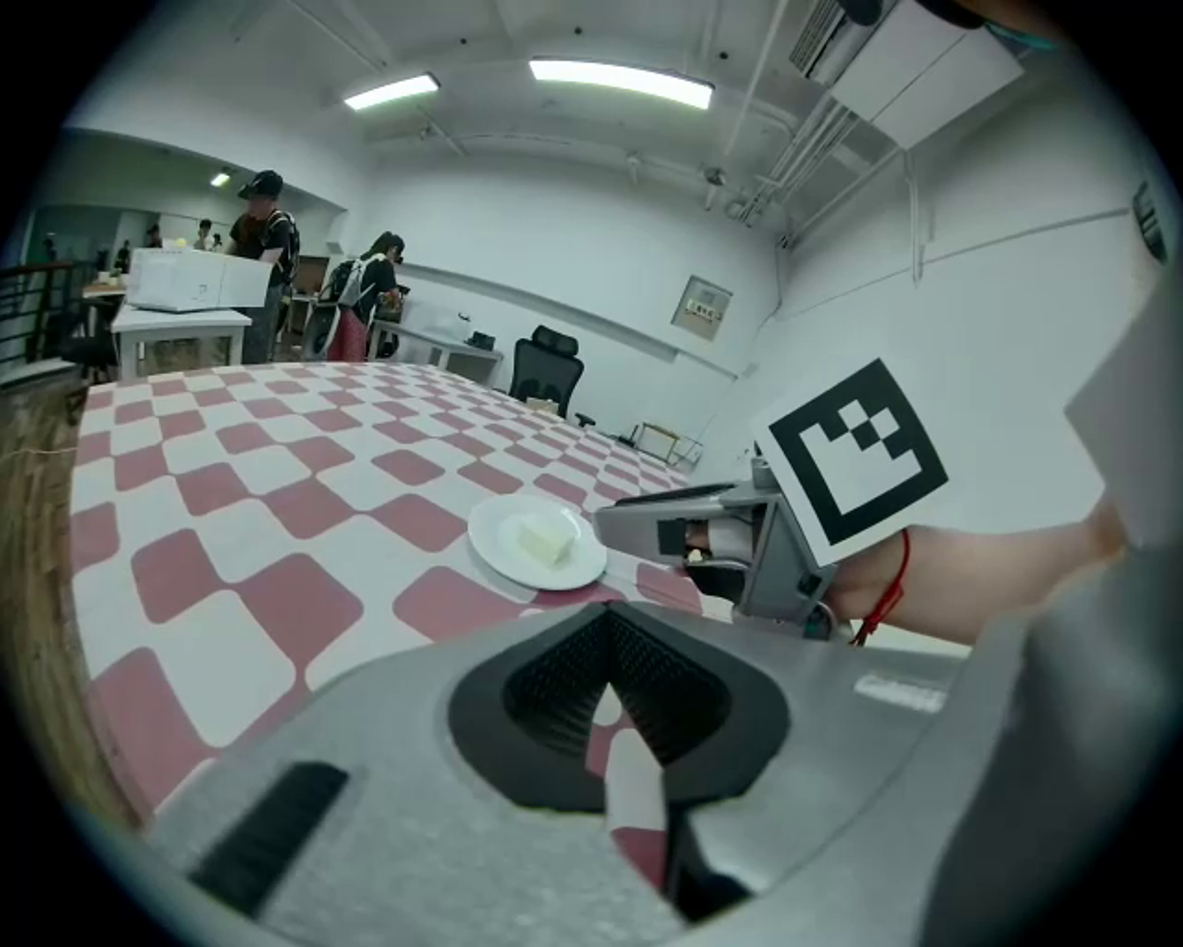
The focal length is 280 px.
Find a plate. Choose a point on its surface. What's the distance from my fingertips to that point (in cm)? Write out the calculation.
Where the fingertips would meet: at (616, 597), depth ~ 11.0 cm
Plate: at (490, 539), depth ~ 26.4 cm
Forward = object depth - fingertip depth = 26.4 - 11.0 = 15.4 cm
Right of the fingertips ~ -11.5 cm
Down from the fingertips ~ 1.6 cm
Total distance = sqrt(forward**2 + right**2 + down**2) = sqrt(15.4**2 + (-11.5)**2 + 1.6**2) = 19.3 cm
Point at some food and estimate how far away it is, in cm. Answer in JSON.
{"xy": [544, 542], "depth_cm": 27.3}
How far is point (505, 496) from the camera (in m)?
0.332
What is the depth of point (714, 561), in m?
0.134
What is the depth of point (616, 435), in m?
2.981
